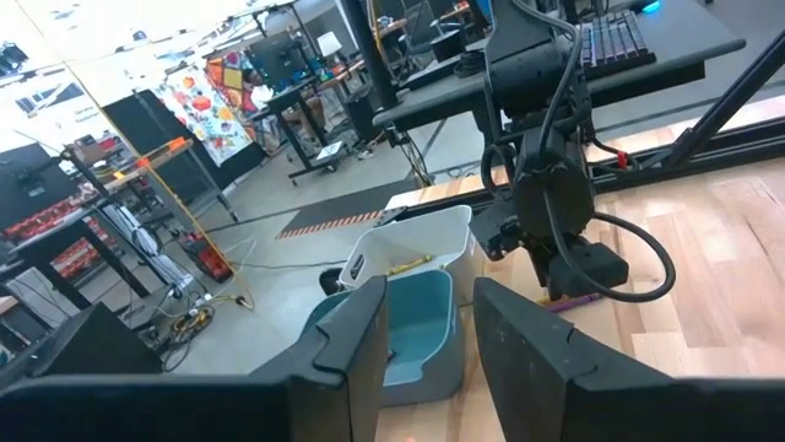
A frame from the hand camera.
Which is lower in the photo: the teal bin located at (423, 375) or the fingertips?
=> the teal bin located at (423, 375)
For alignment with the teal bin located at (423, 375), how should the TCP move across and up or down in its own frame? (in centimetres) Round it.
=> right: 2 cm, down: 22 cm
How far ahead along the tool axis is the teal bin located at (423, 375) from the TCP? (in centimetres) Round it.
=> 22 cm
